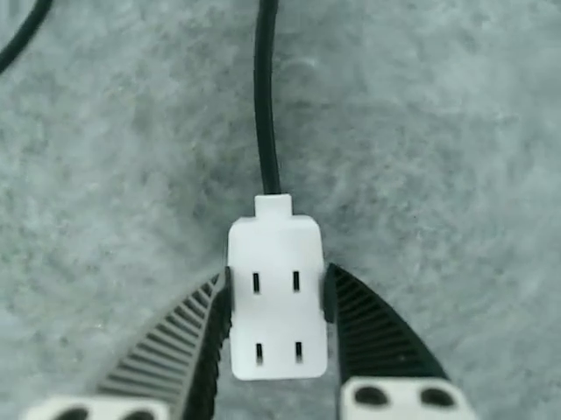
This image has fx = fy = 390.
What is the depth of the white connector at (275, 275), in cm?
11.7
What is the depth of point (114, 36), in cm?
12.9
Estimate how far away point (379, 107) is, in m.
0.129
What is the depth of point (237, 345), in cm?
11.8
